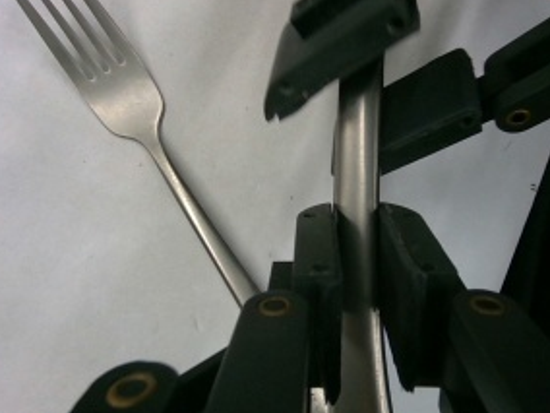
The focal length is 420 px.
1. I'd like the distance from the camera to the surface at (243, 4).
It's about 6.2 inches away.
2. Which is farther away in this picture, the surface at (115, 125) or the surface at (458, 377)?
Farther: the surface at (115, 125)
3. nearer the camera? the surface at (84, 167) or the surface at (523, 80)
The nearer one is the surface at (523, 80).
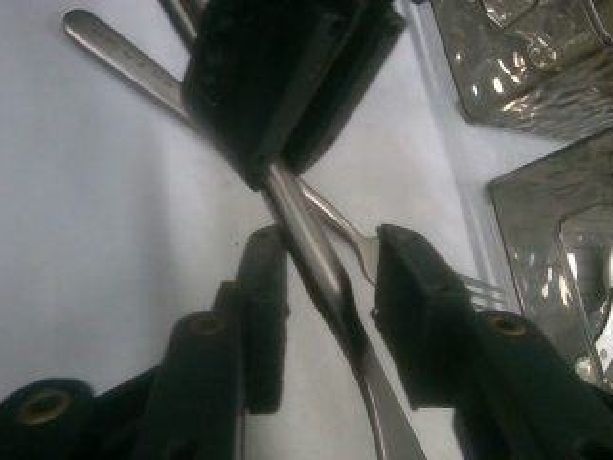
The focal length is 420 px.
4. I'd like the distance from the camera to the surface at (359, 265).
It's about 6.7 inches away.
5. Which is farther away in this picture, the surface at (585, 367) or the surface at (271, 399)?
Farther: the surface at (585, 367)
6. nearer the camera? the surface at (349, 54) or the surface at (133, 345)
The nearer one is the surface at (349, 54).
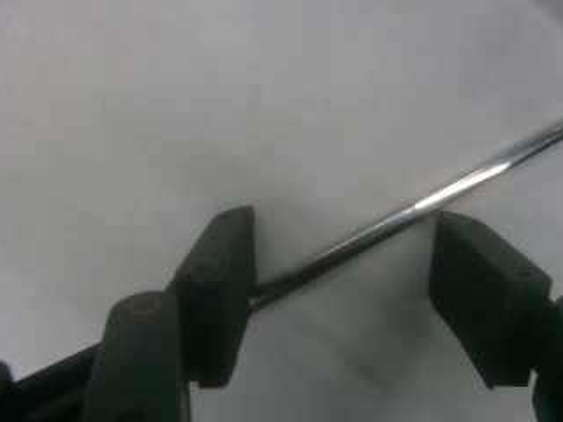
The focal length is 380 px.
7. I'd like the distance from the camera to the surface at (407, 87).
It's about 3.9 inches away.
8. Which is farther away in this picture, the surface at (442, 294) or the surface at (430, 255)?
Farther: the surface at (430, 255)
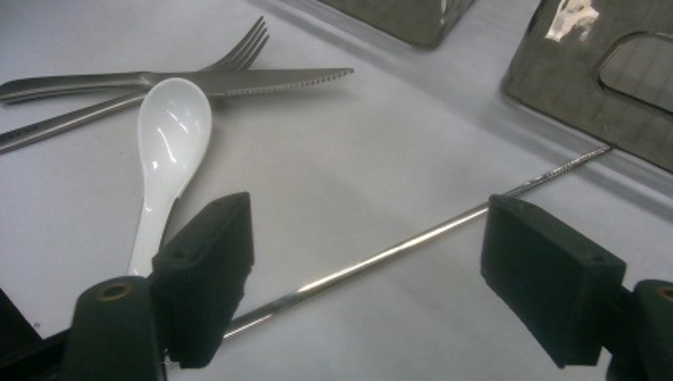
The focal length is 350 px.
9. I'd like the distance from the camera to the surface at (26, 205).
It's about 7.6 inches away.
